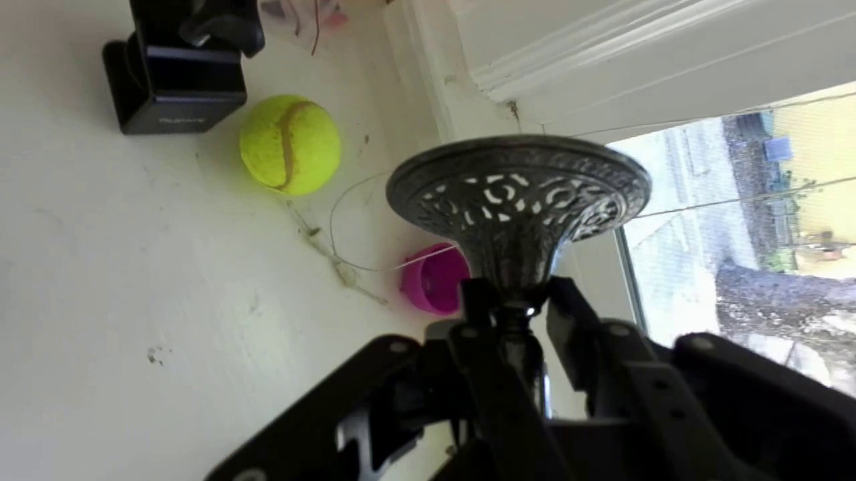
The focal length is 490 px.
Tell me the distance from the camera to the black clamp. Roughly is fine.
245 mm.

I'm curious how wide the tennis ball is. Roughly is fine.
65 mm.

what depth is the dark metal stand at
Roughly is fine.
147 mm.

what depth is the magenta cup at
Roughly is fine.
424 mm.

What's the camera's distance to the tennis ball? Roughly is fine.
302 mm.

